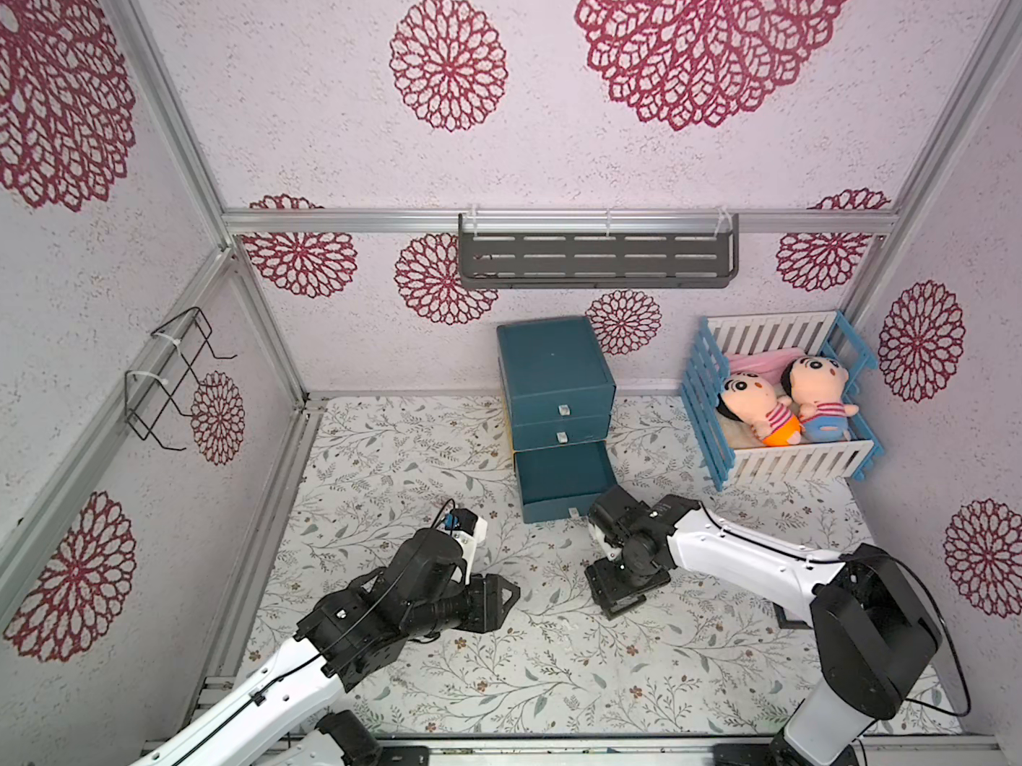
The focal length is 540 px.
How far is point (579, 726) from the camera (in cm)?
80.0
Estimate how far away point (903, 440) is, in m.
0.99
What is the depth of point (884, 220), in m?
0.96
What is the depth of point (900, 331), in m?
0.99
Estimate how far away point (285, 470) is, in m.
1.13
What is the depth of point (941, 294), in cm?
88.7
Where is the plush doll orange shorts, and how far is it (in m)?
(773, 418), 1.043 m
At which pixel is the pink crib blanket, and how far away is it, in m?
(772, 363), 1.148 m
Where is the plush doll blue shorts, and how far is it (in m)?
(815, 384), 1.042 m
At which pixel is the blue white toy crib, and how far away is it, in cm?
(769, 397), 104.5 cm
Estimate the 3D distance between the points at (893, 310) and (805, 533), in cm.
44.9
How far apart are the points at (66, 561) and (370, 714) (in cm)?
44.6
